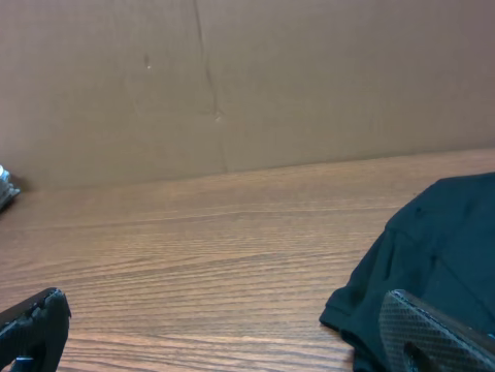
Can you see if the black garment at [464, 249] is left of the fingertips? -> No
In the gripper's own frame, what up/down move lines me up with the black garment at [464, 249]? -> Down by 0.117 meters
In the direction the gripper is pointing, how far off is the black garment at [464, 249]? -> About 0.193 meters
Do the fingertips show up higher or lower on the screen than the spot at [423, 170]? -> Lower
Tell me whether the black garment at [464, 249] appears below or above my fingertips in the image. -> Above
